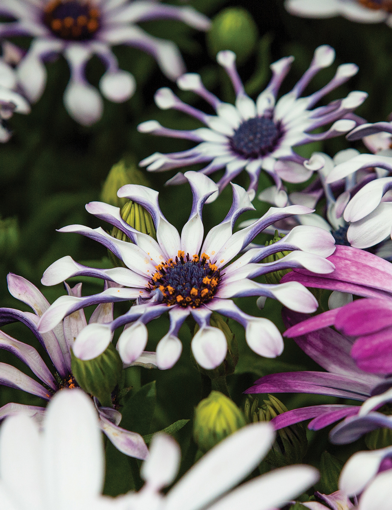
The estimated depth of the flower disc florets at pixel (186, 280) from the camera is 16.3 centimetres.
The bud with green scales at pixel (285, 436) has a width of 0.9 centimetres.
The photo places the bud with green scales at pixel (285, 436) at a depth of 15.5 centimetres.
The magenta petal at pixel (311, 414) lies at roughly 15.0 centimetres from the camera.
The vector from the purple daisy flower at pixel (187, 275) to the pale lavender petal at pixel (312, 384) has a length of 3.1 centimetres.
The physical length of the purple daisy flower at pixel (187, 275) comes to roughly 5.4 centimetres.
